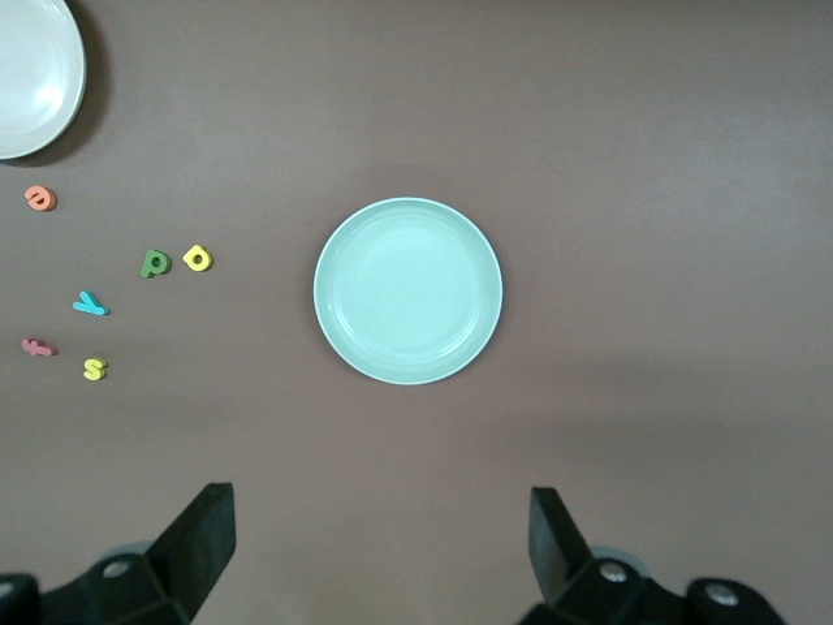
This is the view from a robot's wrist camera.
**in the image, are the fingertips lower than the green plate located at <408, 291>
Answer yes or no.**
yes

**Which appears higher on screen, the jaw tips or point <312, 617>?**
the jaw tips

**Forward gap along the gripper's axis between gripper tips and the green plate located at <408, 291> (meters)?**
0.396

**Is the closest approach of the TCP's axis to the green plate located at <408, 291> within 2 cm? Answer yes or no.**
no

